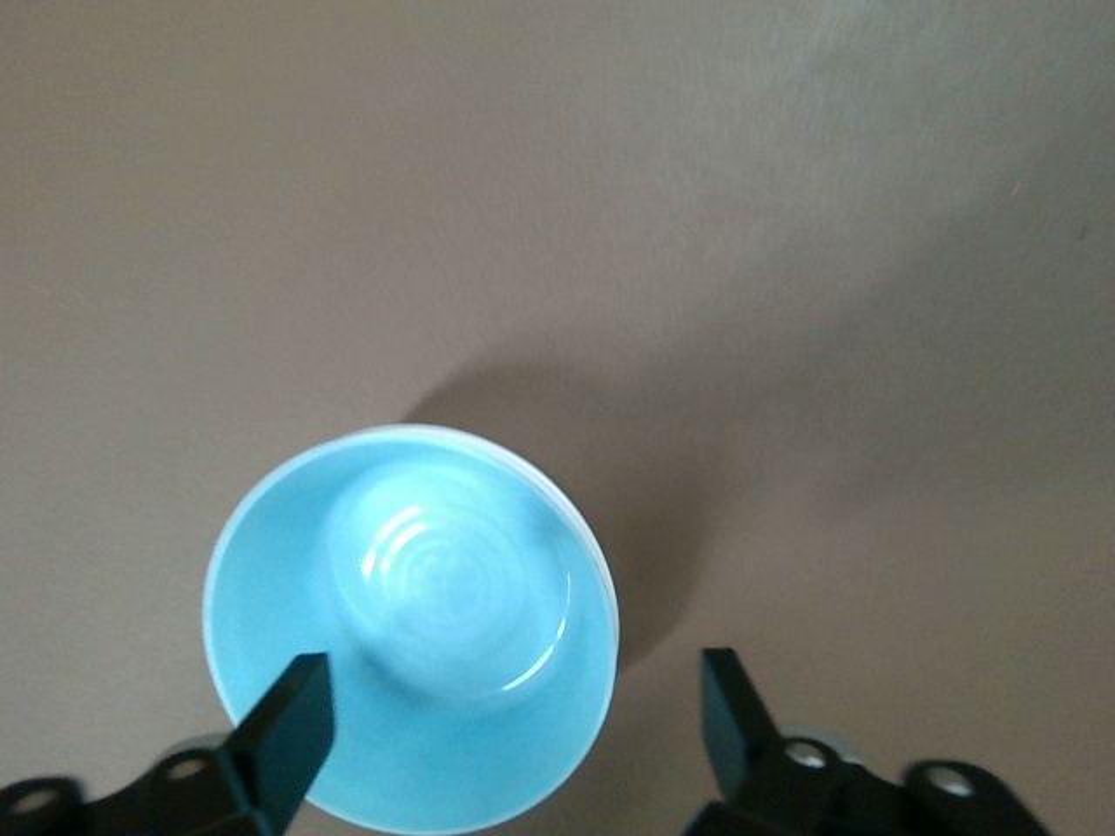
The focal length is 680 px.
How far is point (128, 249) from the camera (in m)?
0.243
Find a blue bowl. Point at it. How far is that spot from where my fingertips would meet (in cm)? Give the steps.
Where the fingertips would meet: at (517, 666), depth ≈ 16.4 cm
Blue bowl: at (412, 552), depth ≈ 22.2 cm
Forward = object depth - fingertip depth = 22.2 - 16.4 = 5.8 cm
Right of the fingertips ≈ -3.8 cm
Down from the fingertips ≈ -1.6 cm
Total distance = sqrt(forward^2 + right^2 + down^2) = sqrt(5.8^2 + (-3.8)^2 + (-1.6)^2) = 7.1 cm
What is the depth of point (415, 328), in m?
0.236
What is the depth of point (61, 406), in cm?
25.4
